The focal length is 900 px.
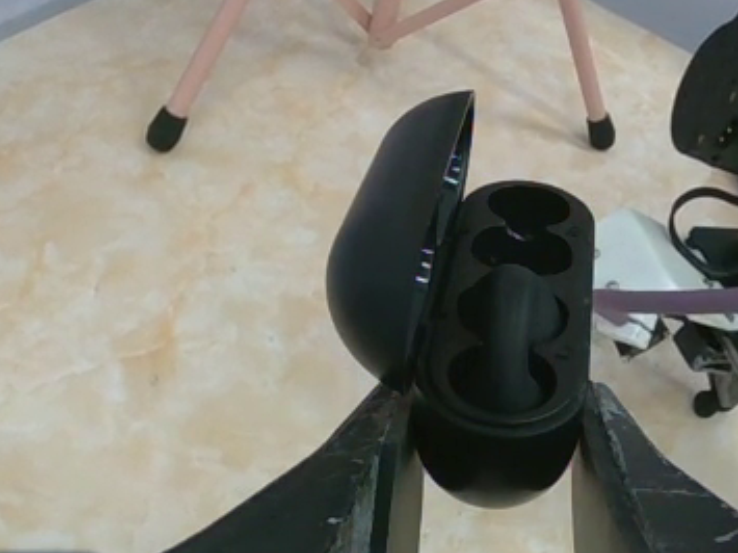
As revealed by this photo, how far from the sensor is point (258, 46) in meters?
0.688

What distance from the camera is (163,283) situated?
52.4 cm

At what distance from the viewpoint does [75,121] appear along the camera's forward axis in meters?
0.603

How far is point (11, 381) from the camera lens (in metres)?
0.470

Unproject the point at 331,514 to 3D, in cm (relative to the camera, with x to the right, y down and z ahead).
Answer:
(-0.3, 2.3, 8.9)

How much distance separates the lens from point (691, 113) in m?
0.354

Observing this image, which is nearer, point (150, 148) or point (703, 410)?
point (703, 410)

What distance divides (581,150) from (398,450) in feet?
1.927

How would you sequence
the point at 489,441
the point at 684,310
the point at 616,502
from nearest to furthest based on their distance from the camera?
the point at 616,502 → the point at 489,441 → the point at 684,310

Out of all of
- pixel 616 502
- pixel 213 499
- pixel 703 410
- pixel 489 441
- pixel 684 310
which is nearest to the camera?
pixel 616 502

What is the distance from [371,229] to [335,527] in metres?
0.047

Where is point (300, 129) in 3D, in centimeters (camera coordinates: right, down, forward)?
(-4.5, -10.1, 63.1)

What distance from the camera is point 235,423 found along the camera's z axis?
47.0 centimetres

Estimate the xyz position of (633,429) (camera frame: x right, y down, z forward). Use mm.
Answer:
(35, 20, 115)

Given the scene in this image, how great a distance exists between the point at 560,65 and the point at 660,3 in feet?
0.591

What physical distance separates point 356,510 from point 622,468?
3.1cm

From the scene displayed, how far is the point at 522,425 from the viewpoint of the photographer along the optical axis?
11.3cm

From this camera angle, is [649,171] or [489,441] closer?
[489,441]

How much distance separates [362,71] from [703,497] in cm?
62.3

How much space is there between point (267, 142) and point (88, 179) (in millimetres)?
116

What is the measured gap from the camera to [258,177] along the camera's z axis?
593 mm

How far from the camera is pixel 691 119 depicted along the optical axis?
35.3cm

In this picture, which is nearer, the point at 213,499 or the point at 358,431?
the point at 358,431
